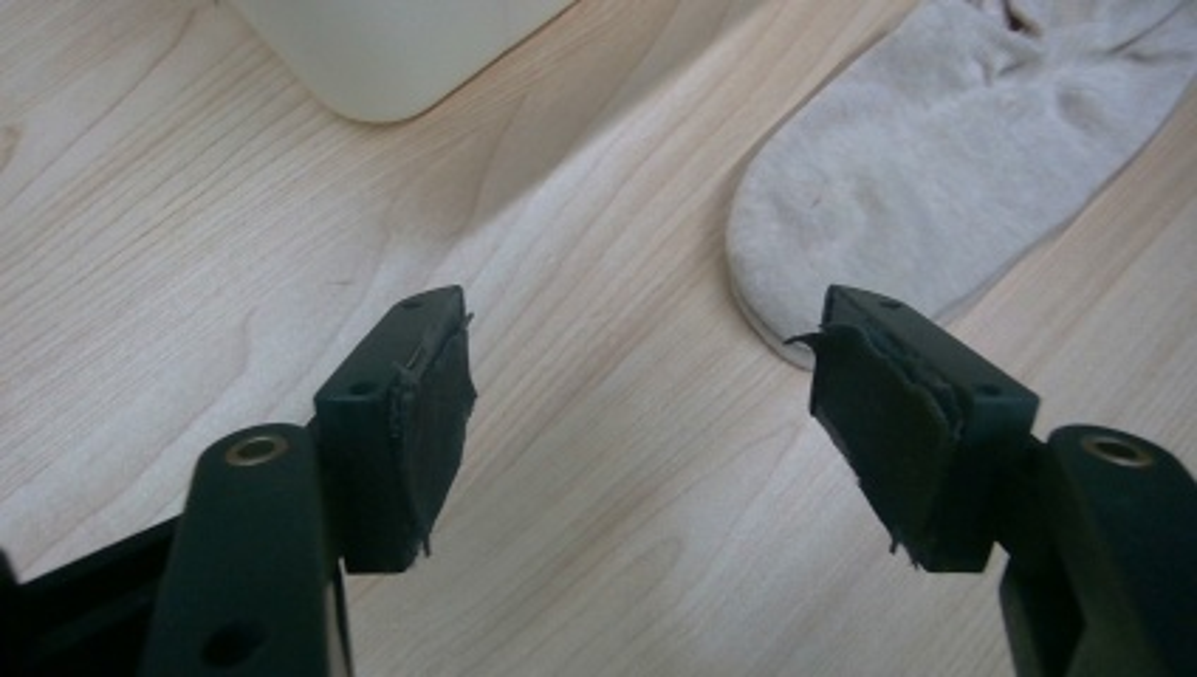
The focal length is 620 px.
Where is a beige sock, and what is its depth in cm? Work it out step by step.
Position in the image: (961, 139)
Endpoints: (875, 48), (1039, 238)
Apparent span = sqrt((1039 - 875)**2 + (238 - 48)**2) = 251 px
Actual span ~ 8.4 cm
Distance from the camera = focal length * actual span / apparent span = 620 * 8.4 / 251 = 20.7 cm
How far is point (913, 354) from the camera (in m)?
0.08
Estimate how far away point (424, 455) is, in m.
0.08
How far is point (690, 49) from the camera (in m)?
0.21
